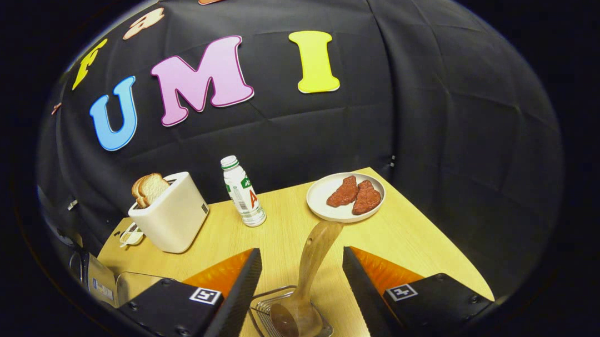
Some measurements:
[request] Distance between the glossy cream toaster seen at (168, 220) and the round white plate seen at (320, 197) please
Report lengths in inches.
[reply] 16.0
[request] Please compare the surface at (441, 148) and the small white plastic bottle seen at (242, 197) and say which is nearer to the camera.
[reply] small white plastic bottle seen at (242, 197)
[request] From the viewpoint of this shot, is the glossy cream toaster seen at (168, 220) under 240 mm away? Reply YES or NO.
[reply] NO
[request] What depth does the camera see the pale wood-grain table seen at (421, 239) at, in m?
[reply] 0.258
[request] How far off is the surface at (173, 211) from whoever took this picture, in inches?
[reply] 13.5
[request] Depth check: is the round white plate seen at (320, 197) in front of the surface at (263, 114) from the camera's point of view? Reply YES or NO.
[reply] YES
